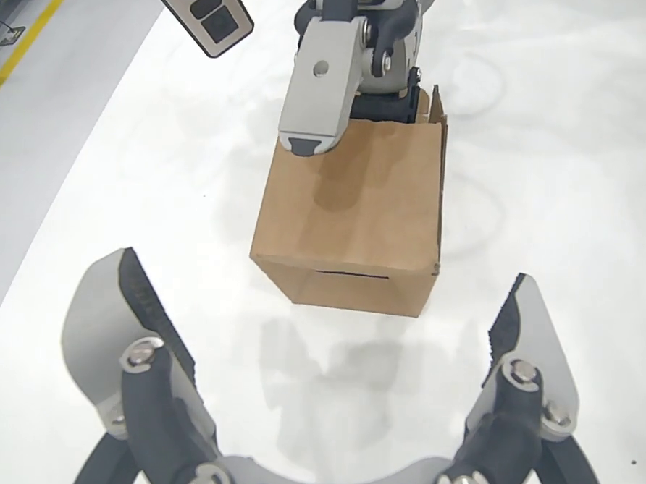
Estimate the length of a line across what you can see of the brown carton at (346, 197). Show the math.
Actual size ~ 8.2 cm
Endpoints: (264, 193), (441, 203)
Size in pixels = sqrt((441 - 264)**2 + (203 - 193)**2) = 177 px
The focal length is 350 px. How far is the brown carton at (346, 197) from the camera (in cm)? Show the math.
Depth = focal length * actual size / size in pixels = 350 * 8.2 / 177 = 16.2 cm
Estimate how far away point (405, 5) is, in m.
0.131
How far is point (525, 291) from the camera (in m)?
0.108
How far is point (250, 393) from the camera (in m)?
0.206
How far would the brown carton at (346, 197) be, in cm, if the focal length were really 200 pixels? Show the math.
Depth = focal length * actual size / size in pixels = 200 * 8.2 / 177 = 9.3 cm
